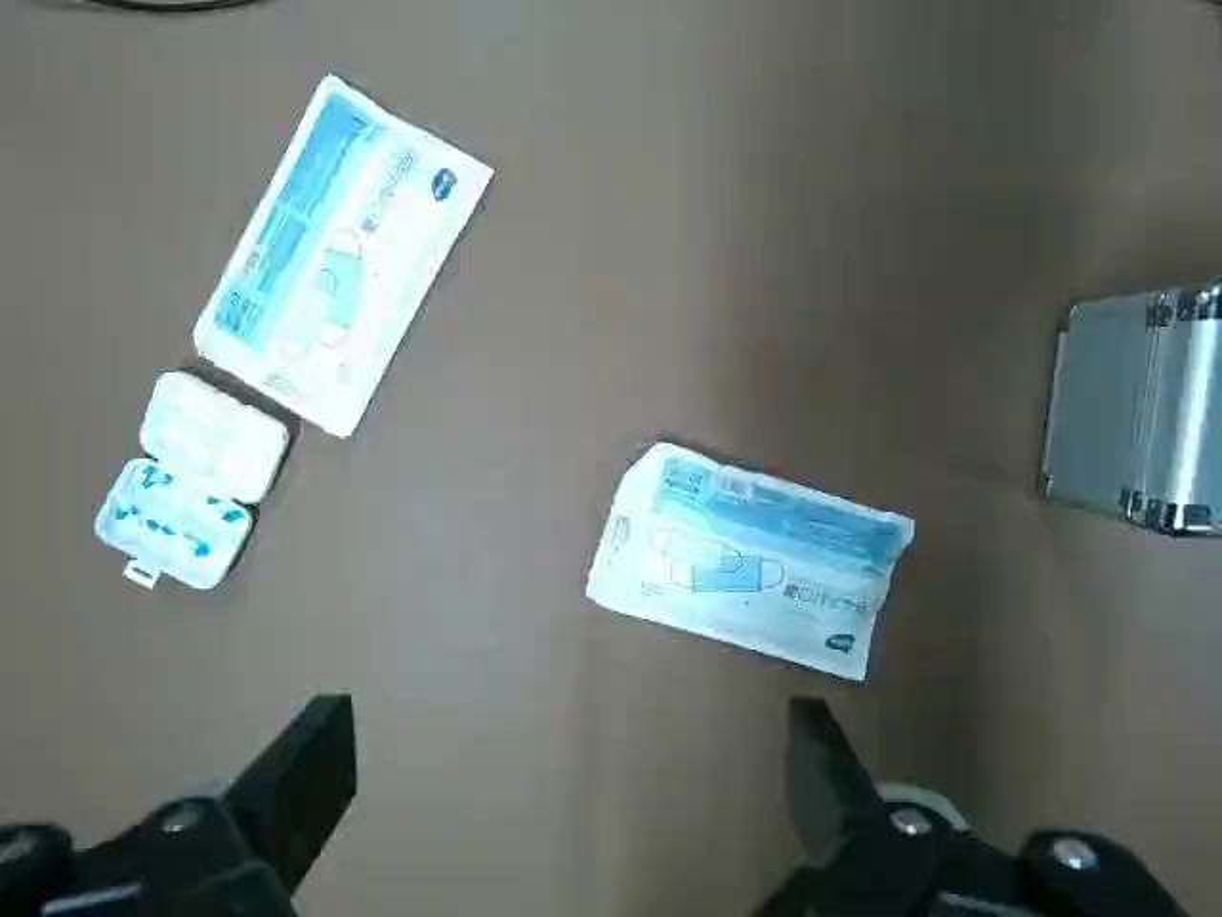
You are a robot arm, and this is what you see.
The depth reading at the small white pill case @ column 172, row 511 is 60 cm.
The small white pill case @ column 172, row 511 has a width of 11 cm.
